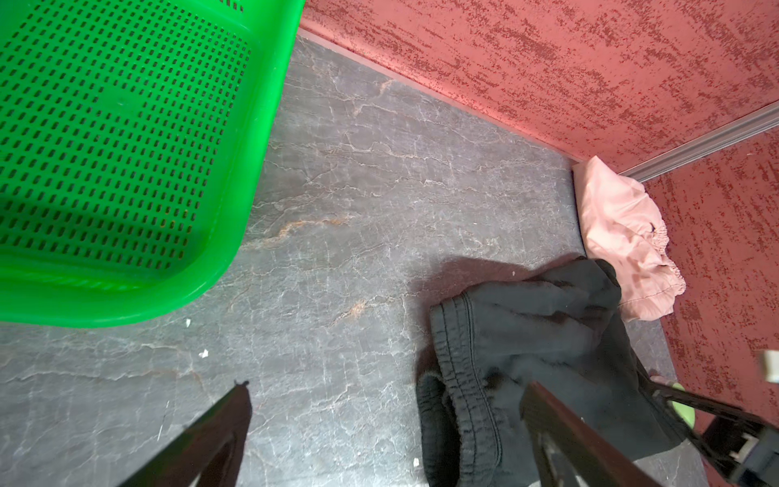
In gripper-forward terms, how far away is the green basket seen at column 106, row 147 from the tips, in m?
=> 0.195 m
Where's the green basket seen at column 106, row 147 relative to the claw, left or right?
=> Left
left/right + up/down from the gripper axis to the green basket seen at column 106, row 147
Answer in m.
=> Left: 0.247 m; up: 0.049 m
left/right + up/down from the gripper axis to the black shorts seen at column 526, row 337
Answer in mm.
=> Right: 177 mm; down: 165 mm
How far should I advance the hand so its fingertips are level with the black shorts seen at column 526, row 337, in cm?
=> 19.1 cm
